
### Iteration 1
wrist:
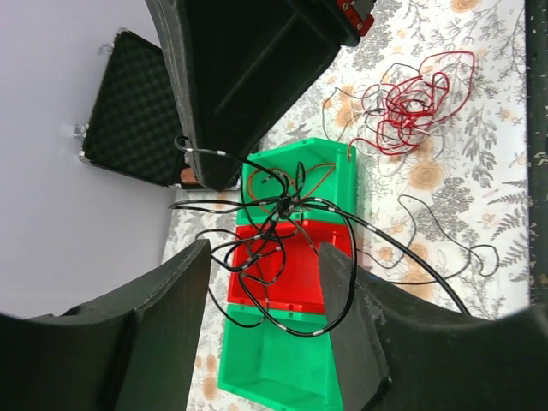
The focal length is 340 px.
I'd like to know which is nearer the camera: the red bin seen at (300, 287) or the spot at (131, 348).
the spot at (131, 348)

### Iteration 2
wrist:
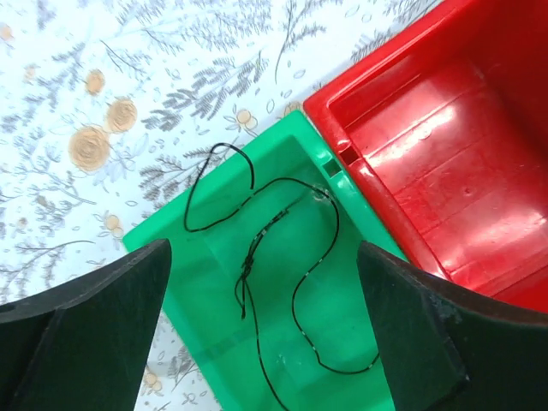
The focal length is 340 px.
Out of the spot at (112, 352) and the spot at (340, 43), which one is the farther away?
the spot at (340, 43)
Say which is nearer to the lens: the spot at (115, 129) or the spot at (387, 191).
the spot at (387, 191)

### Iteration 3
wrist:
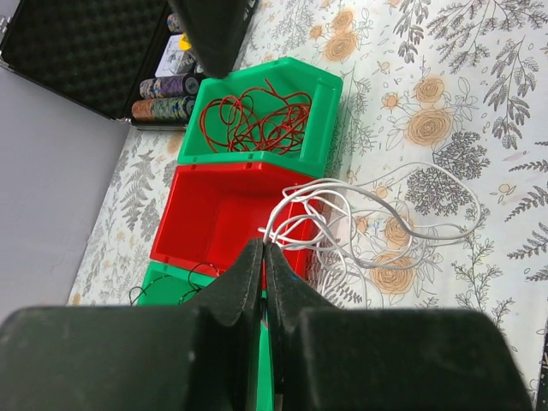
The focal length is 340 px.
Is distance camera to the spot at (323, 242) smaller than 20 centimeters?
no
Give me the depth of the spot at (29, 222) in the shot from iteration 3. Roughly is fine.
about 59 centimeters
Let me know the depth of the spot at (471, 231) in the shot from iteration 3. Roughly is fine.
about 28 centimeters
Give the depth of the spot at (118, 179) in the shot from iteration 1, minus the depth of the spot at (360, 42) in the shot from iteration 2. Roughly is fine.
50 centimeters
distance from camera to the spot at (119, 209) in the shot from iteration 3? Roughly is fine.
about 63 centimeters
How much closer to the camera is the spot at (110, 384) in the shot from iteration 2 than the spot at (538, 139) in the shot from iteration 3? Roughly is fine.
18 centimeters
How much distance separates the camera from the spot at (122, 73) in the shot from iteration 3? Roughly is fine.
about 63 centimeters
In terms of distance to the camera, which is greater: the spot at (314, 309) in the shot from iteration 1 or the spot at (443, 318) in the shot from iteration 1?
the spot at (314, 309) in the shot from iteration 1
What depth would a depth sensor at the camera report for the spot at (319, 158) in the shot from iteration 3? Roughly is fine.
about 35 centimeters
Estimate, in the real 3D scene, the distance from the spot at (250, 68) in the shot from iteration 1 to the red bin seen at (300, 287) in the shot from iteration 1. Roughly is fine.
about 44 centimeters
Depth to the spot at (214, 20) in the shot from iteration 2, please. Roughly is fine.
about 26 centimeters
